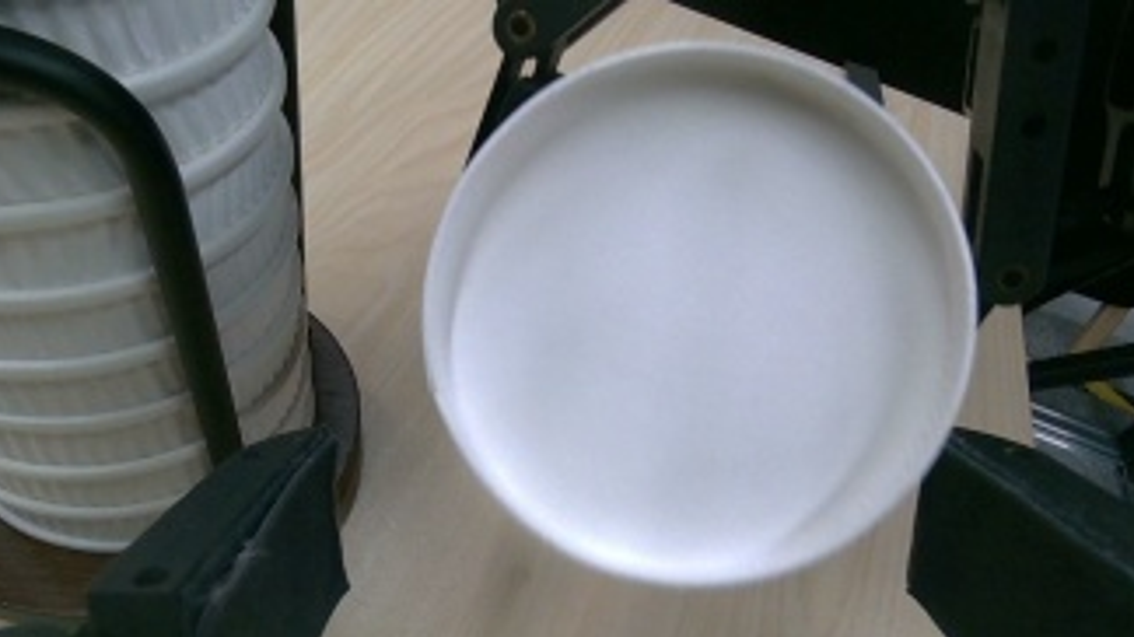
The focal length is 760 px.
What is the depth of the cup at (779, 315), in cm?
8.0
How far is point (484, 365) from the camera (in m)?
0.09
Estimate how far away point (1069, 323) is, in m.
1.49
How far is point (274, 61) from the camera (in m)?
0.12
